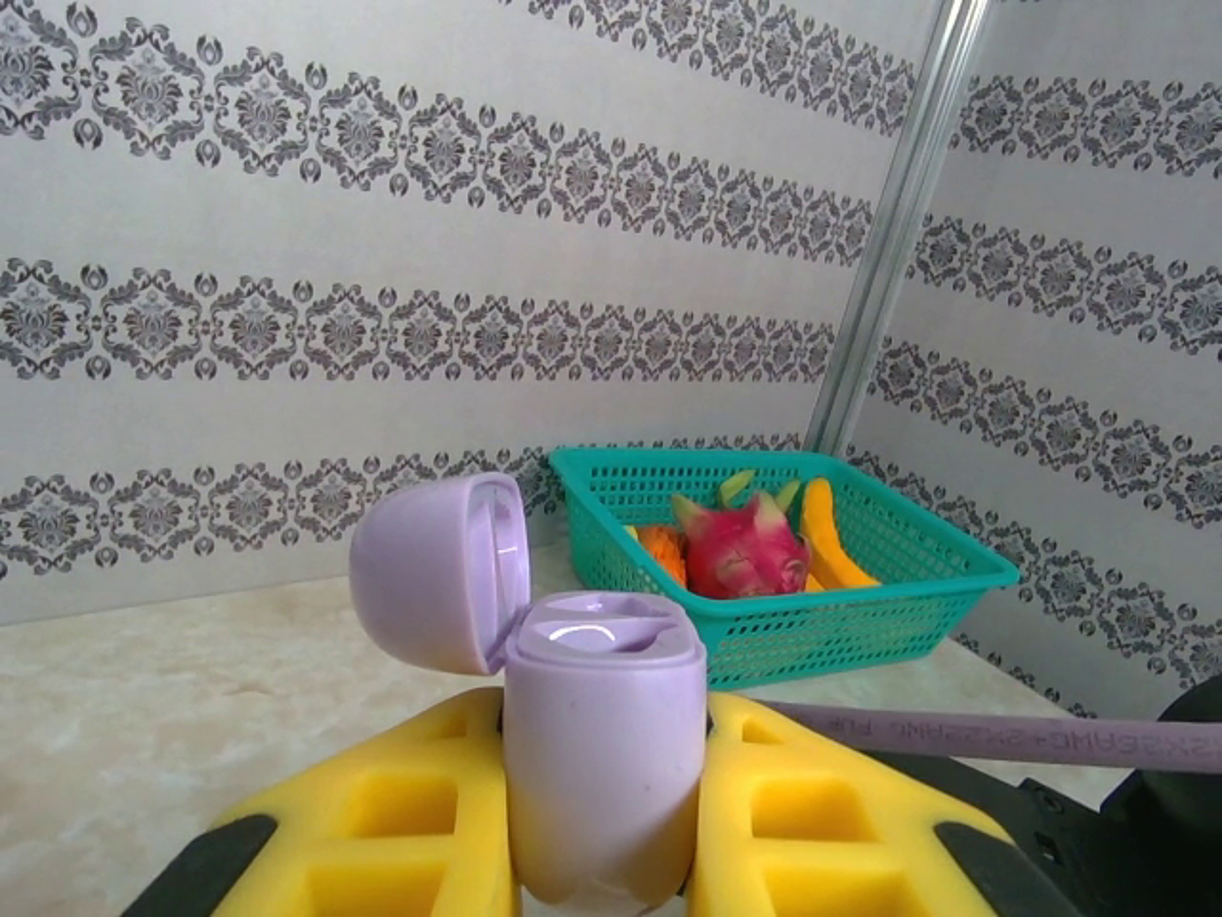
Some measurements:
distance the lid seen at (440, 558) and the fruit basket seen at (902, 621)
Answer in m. about 0.600 m
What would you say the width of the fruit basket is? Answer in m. about 0.374 m
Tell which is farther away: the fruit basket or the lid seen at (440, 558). the fruit basket
